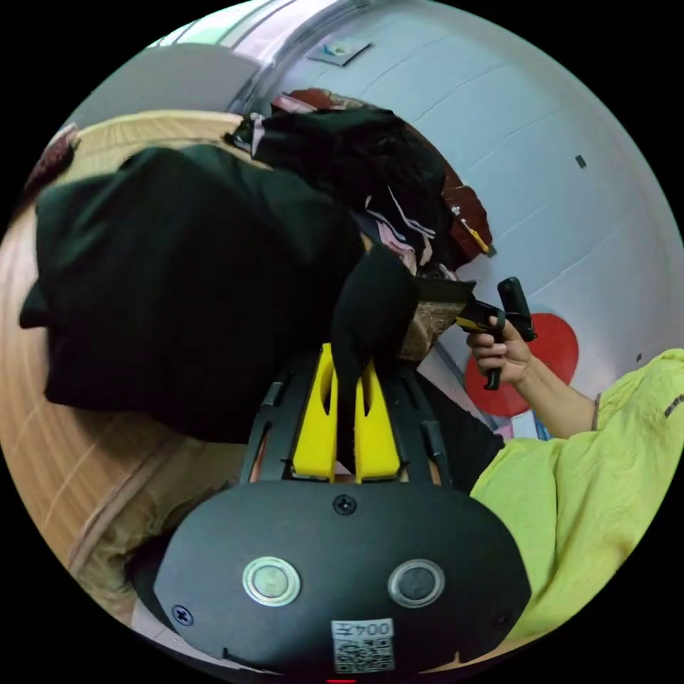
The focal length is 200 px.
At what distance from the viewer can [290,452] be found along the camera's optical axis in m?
0.07

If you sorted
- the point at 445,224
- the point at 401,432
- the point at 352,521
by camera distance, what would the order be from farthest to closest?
1. the point at 445,224
2. the point at 401,432
3. the point at 352,521

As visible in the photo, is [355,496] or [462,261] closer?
[355,496]

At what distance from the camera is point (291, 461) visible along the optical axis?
2.49 inches

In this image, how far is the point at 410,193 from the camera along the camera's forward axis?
0.58 meters

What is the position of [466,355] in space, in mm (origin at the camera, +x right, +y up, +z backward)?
(1141, -72, -1680)

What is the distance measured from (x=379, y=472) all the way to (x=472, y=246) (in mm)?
1643

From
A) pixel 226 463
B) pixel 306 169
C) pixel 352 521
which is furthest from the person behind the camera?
pixel 306 169

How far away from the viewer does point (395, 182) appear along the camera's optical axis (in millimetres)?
555

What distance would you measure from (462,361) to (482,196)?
1.46 m

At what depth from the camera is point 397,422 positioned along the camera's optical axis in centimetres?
7.6

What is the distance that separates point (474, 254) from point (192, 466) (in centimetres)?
172.2

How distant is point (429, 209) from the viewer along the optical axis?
0.66 metres

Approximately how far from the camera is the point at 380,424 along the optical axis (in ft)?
0.25

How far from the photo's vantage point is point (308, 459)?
0.06m

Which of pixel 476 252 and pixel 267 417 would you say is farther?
pixel 476 252

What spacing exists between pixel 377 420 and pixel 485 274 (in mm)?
1832

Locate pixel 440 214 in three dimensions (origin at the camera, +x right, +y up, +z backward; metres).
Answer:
(0.434, 0.599, -0.727)

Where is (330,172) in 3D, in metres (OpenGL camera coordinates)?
(-0.044, 0.586, -0.518)

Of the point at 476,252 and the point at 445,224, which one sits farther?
the point at 476,252

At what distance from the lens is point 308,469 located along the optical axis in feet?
0.20

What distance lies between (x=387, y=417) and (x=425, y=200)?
0.84 meters

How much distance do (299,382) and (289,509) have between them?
0.06 m
